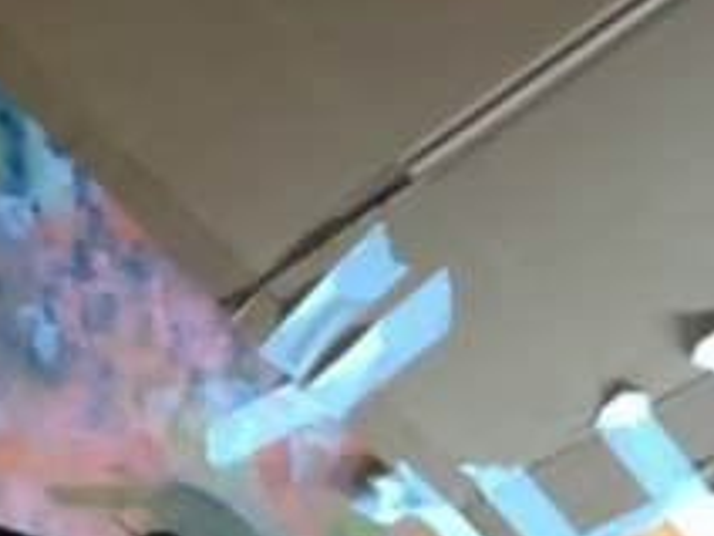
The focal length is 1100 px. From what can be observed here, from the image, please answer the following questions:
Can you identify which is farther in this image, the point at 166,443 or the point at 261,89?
the point at 166,443

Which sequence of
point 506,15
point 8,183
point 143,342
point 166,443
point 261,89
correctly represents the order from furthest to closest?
point 166,443 → point 143,342 → point 8,183 → point 261,89 → point 506,15

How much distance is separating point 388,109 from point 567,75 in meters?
0.14

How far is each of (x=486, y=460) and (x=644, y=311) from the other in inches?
8.88

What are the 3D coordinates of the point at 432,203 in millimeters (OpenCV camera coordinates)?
(62, -55, 924)

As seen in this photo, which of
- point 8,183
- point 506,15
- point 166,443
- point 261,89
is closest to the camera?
point 506,15

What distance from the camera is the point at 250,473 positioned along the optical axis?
1133 mm

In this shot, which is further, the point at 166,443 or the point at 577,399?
the point at 166,443

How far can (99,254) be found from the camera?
1011 mm

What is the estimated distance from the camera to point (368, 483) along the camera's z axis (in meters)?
1.12

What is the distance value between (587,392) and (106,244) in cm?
46.0

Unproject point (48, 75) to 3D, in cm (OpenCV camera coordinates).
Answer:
(-26.0, -16.2, 90.1)

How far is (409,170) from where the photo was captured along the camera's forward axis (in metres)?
0.91

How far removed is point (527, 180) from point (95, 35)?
14.62 inches

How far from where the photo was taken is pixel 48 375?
1.10 meters

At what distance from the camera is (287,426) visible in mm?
1090

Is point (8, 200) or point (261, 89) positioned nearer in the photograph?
point (261, 89)

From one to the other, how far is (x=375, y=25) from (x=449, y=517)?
0.53m

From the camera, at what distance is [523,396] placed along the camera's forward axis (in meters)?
1.03

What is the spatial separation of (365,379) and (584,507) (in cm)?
25.5

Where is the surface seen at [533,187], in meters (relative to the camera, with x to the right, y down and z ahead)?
(0.143, -0.067, 0.904)

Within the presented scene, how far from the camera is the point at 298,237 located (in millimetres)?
960

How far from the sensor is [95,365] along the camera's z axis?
1.08m
